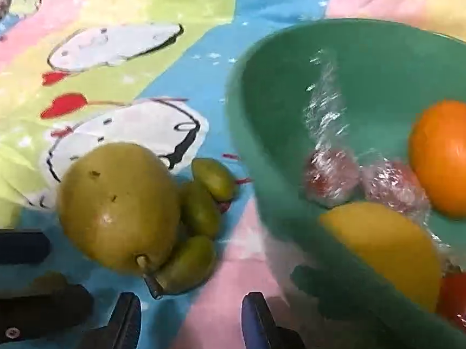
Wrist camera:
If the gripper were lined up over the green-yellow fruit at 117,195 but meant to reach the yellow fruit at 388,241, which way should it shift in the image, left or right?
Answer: right
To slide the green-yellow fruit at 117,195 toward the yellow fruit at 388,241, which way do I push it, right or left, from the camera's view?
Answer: right
